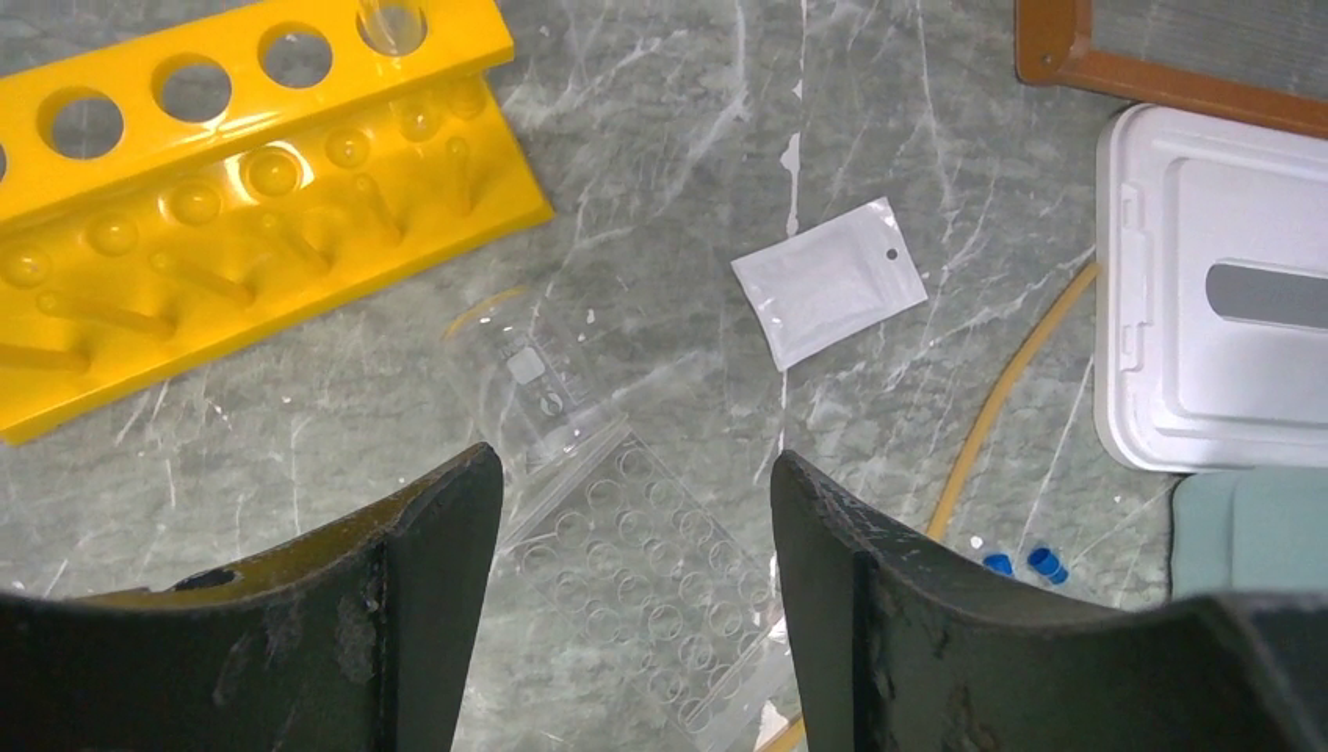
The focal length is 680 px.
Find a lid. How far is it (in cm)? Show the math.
Location: (1209, 184)
Edges: (1211, 118), (1211, 467)
Size in pixels = 467 - 118 = 349 px
Real size: about 20.7 cm
Depth = focal length * real size / size in pixels = 680 * 20.7 / 349 = 40.3 cm
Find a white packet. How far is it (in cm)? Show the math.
Location: (832, 281)
Edges: (809, 231), (854, 332)
Size in pixels = sqrt((854 - 809)^2 + (332 - 231)^2) = 111 px
Real size: about 5.7 cm
Depth = focal length * real size / size in pixels = 680 * 5.7 / 111 = 34.9 cm
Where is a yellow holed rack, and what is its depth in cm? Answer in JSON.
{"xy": [256, 212], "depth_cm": 27.7}
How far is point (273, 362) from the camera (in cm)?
28.8
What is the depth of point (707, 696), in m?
0.323
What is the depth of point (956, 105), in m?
0.377
